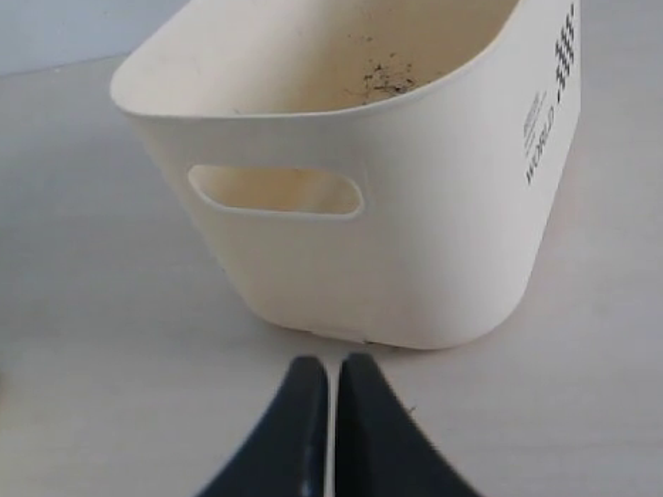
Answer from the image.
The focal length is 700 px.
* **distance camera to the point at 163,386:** 14.4 in
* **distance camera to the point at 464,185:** 10.3 in
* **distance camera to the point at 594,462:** 10.7 in
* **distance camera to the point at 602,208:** 14.5 in
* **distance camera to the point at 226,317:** 15.4 in
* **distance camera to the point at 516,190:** 11.5 in
